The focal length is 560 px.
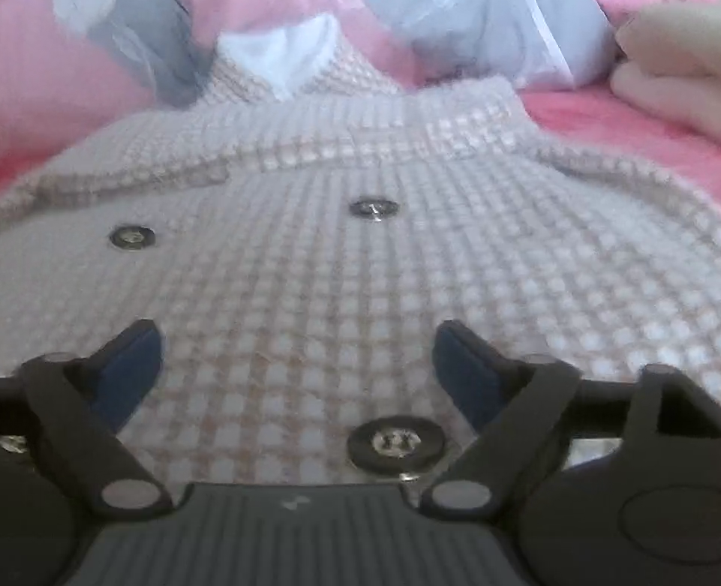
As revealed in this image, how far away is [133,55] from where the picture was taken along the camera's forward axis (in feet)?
1.767

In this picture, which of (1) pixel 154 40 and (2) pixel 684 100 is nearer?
(2) pixel 684 100

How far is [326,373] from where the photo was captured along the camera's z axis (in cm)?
17.5

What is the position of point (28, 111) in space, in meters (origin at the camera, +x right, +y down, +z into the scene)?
(-0.356, -0.186, 0.505)

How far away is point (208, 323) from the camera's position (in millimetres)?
207

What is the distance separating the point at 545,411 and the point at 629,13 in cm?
60.8

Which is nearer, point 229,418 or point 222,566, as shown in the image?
point 222,566

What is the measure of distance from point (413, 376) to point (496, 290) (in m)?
0.059

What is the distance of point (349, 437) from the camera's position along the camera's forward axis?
149 mm

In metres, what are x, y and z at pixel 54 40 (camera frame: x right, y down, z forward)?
(-0.333, -0.267, 0.502)

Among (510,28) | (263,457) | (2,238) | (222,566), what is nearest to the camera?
(222,566)

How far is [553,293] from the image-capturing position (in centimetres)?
20.3

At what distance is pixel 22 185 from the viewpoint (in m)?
0.379

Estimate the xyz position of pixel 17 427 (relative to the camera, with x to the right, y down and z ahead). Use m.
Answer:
(-0.053, 0.024, 0.076)

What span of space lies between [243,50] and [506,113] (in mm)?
289

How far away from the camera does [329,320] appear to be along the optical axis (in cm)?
20.4

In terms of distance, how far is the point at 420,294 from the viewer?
0.702ft

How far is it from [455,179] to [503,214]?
2.50 inches

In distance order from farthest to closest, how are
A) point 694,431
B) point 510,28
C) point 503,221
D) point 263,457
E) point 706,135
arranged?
point 510,28 > point 706,135 > point 503,221 > point 263,457 > point 694,431

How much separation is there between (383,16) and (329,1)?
0.055 meters

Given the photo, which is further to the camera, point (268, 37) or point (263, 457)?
point (268, 37)

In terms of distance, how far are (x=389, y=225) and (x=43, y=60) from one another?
0.470 metres

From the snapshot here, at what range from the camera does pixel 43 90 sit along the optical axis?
0.506m
